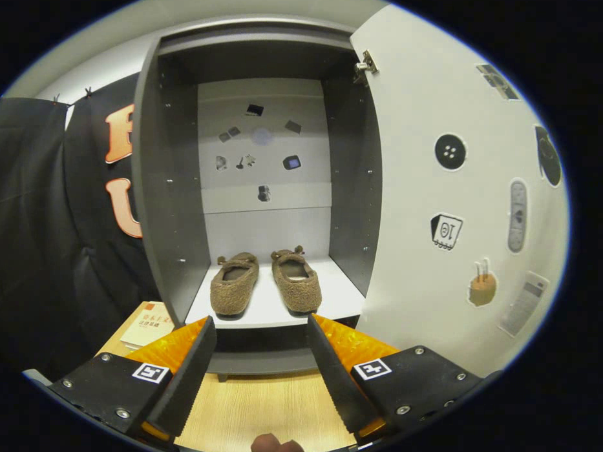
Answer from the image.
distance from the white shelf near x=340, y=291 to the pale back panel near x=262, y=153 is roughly 422 millimetres
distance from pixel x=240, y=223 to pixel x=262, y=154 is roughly 215 millimetres
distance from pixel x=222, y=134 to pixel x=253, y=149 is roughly 97 millimetres
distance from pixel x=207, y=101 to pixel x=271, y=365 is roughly 767 millimetres
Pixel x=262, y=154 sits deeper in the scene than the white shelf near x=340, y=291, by 93 millimetres.
